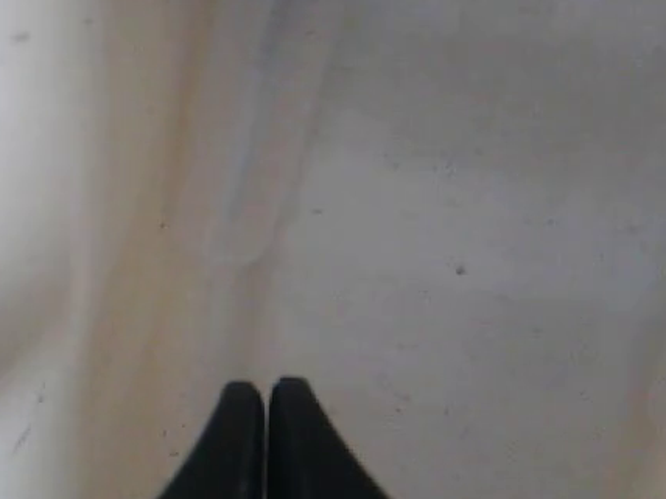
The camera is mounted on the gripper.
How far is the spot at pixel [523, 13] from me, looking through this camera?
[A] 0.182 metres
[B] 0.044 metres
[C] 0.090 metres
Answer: A
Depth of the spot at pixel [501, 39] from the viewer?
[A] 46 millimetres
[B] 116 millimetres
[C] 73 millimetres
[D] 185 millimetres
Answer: D
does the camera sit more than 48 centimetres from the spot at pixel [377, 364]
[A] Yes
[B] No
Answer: B
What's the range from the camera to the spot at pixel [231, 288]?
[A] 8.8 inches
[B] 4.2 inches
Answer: A
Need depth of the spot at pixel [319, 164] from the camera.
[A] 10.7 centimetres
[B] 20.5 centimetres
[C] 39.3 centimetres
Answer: B
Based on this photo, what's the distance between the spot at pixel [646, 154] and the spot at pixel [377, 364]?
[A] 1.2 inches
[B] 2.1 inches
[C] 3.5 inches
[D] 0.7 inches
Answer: C
